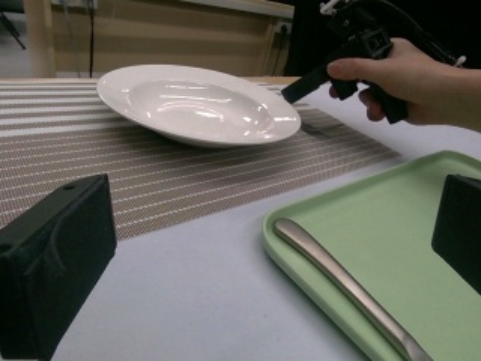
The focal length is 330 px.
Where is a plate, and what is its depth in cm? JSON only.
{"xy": [206, 109], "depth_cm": 39.7}
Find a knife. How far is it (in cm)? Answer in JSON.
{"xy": [289, 229], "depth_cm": 23.2}
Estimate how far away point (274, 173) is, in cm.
31.5
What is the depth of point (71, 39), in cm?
136.2
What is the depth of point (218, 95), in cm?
41.7
